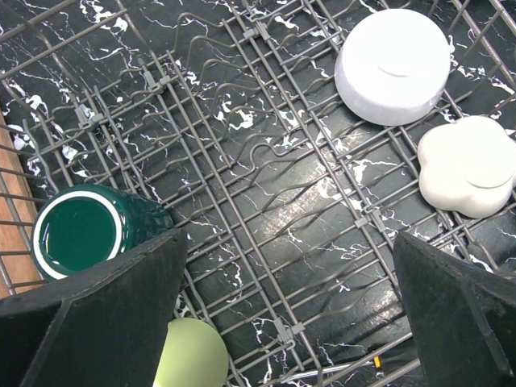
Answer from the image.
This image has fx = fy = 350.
Cropping slivers off the image's lower edge, which object is lost sooner, the dark green mug at x=95, y=221 or the pale yellow-green mug at x=193, y=364?
(1) the dark green mug
(2) the pale yellow-green mug

2

Would at least one of these be false in the camera view: 'the dark green mug at x=95, y=221 is right of the gripper', 'the gripper is left of the dark green mug at x=95, y=221'?
(1) no
(2) yes

2

If the pale yellow-green mug at x=193, y=364 were moved farther out on its current side of the gripper, which way would it go in the image, left or right?
(1) left
(2) right

1

If the pale yellow-green mug at x=193, y=364 and the dark green mug at x=95, y=221 were packed in a box in reverse order from how the photo shows them, which side would the dark green mug at x=95, y=221 be on, left or right?
(1) left
(2) right

2

